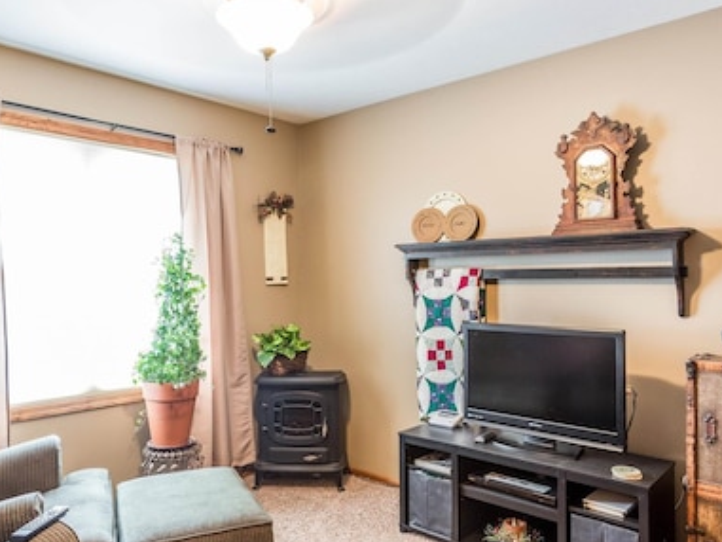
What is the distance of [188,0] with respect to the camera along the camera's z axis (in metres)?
2.42

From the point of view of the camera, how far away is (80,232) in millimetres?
3223

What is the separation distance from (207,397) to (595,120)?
2.77 m

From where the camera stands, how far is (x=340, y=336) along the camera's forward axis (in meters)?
4.17

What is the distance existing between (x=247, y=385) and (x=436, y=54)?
2415 millimetres

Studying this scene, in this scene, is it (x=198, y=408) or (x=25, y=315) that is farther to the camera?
(x=198, y=408)

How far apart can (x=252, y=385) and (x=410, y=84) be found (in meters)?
2.28

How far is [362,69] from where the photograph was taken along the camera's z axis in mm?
3289

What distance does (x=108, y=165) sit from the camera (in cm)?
336

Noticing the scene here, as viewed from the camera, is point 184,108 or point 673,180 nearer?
point 673,180

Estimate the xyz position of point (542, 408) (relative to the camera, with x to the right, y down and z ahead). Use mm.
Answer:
(894, 681, 2837)

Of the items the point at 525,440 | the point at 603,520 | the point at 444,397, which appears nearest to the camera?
the point at 603,520

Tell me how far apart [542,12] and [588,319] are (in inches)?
60.1

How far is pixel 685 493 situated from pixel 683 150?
1.55 m

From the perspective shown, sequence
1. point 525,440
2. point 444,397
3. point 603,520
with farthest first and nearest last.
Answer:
point 444,397, point 525,440, point 603,520

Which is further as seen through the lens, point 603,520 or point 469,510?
point 469,510

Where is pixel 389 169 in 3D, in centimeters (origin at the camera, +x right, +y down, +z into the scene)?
(19, -69, 389)

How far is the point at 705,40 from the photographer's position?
8.83 feet

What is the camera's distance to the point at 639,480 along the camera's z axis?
2.42 metres

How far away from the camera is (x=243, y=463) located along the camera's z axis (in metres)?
3.83

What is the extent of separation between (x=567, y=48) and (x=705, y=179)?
3.21 ft

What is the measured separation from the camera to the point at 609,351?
2.64 m

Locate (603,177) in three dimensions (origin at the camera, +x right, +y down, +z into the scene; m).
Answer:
(1.21, -0.47, 2.91)
